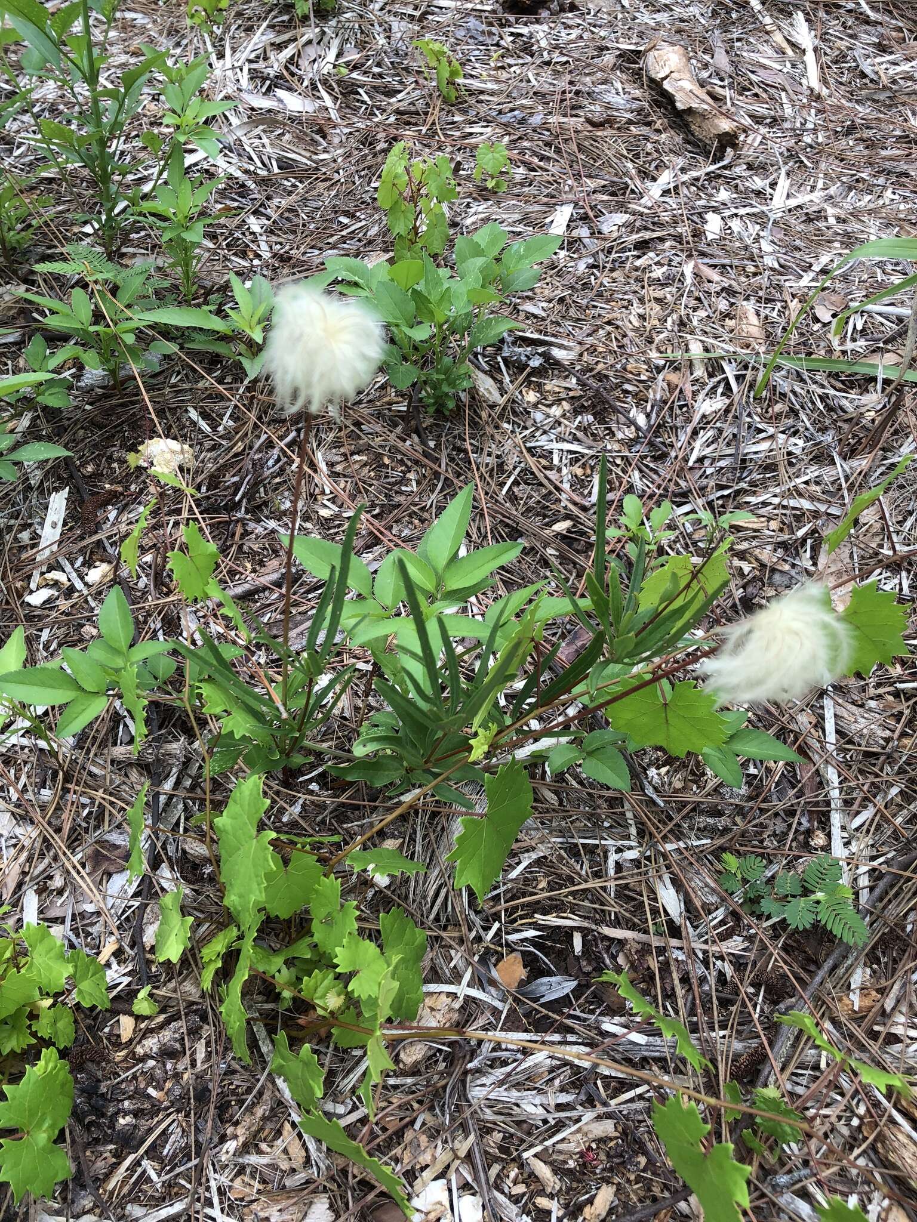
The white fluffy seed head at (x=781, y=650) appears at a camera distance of 353 millimetres.
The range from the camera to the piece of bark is 744 millimetres.
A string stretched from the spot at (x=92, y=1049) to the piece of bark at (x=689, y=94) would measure 684 millimetres.
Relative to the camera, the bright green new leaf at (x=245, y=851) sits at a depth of 383 millimetres.
